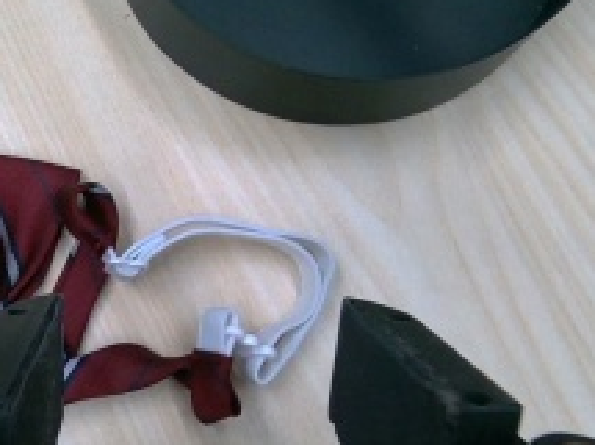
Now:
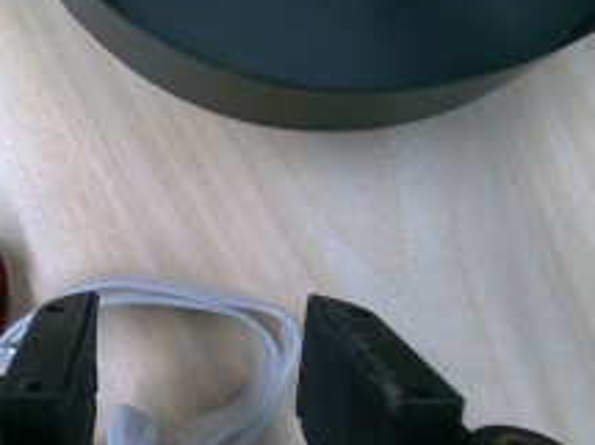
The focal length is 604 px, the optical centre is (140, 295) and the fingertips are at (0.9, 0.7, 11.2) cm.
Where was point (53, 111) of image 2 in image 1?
[147, 113]
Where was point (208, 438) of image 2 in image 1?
[275, 329]
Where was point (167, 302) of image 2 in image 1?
[234, 233]
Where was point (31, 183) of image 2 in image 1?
[131, 162]
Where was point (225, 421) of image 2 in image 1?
[286, 318]
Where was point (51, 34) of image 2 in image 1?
[145, 61]
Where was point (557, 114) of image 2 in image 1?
[500, 115]
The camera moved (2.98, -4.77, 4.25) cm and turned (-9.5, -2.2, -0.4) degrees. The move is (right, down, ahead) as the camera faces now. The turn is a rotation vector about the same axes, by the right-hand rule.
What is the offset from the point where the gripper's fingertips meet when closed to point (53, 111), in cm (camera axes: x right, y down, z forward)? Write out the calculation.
In image 1: (147, 113)
Lens distortion: small
Without the rotation = (147, 113) rotated by (9.5, 2.2, 0.4) degrees = (173, -3)
Disparity in x = 173 - 53 = 120 px
Pixels from centre = 173 - 140 = 33 px
Depth = (focal length · move right - pixels from centre · move ahead) / disparity = (604 · 2.98 - 33 · 4.25) / 120 = (1799.92 - 140.25) / 120 = 1659.67 / 120 = 13.8 cm
Right of the camera = (x - centre x) · depth / focal length = (53 - 140) · 13.8 / 604 = -2.0 cm
Down from the camera = (y - centre y) · depth / focal length = (111 - 295) · 13.8 / 604 = -4.2 cm
Offset = (right, down, depth) - fingertips = (-2.0, -4.2, 13.8) - (0.9, 0.7, 11.2) = (-2.9, -4.9, 2.6) cm
Between the fingers? no
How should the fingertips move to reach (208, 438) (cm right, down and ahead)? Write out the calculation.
In image 1: (275, 329)
Lens distortion: small
Without the rotation = (275, 329) rotated by (9.5, 2.2, 0.4) degrees = (300, 229)
Disparity in y = 229 - 438 = -209 px
Pixels from centre = 229 - 295 = -66 px
Depth = (focal length · move down - pixels from centre · move ahead) / disparity = (604 · (-4.77) - (-66) · 4.25) / (-209) = (-2881.08 - (-280.5)) / (-209) = -2600.58 / (-209) = 12.4 cm
Right of the camera = (x - centre x) · depth / focal length = (208 - 140) · 12.4 / 604 = 1.4 cm
Down from the camera = (y - centre y) · depth / focal length = (438 - 295) · 12.4 / 604 = 2.9 cm
Offset = (right, down, depth) - fingertips = (1.4, 2.9, 12.4) - (0.9, 0.7, 11.2) = (0.5, 2.2, 1.2) cm
Between the fingers? no
